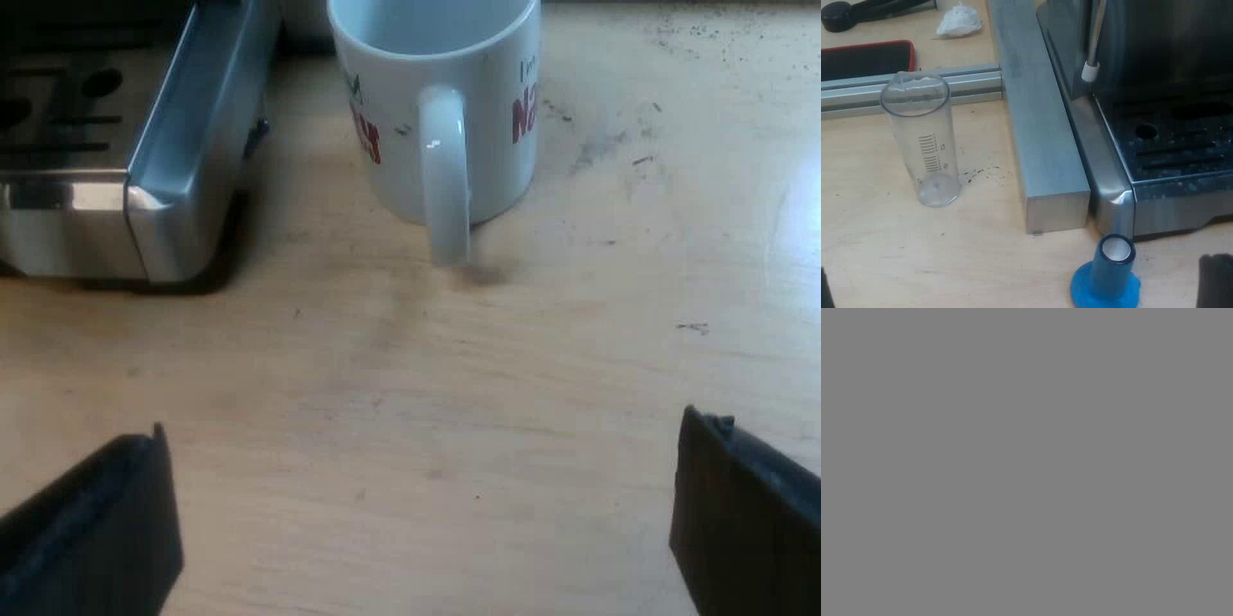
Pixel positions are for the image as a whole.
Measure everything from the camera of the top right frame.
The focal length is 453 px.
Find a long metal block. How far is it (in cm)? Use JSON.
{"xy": [1035, 112], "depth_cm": 41.4}
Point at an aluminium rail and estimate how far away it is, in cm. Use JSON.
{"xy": [843, 93], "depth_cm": 48.3}
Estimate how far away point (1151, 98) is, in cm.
41.0
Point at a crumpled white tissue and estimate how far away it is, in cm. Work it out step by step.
Position in the image: (957, 21)
Edge pixels: (941, 20), (981, 20)
Apparent size = 981 - 941 = 40 px
True size ≈ 5.2 cm
Distance from the camera = focal length · true size / apparent size = 453 · 5.2 / 40 = 58.9 cm
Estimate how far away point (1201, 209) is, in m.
0.355
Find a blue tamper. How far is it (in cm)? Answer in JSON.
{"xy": [1107, 280], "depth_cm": 30.5}
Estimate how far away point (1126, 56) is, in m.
0.394
